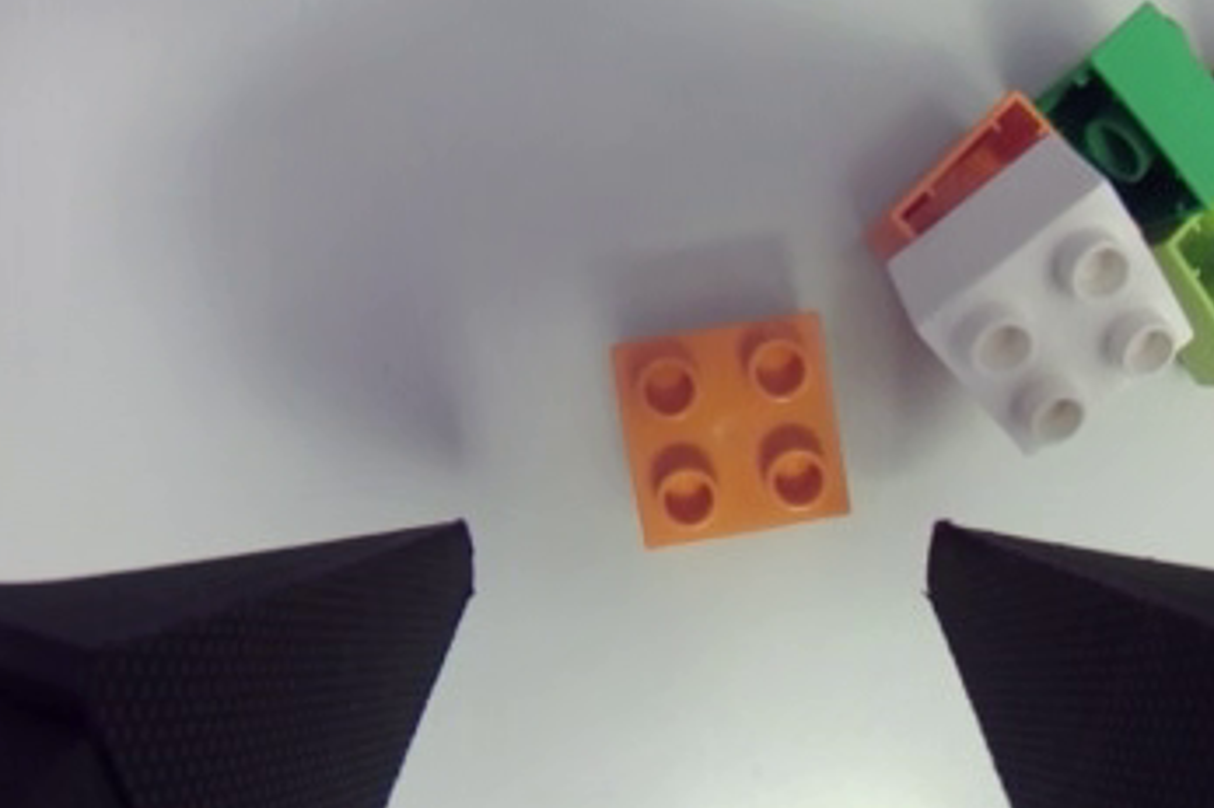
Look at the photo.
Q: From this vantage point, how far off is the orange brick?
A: 12cm
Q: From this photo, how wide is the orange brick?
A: 3cm
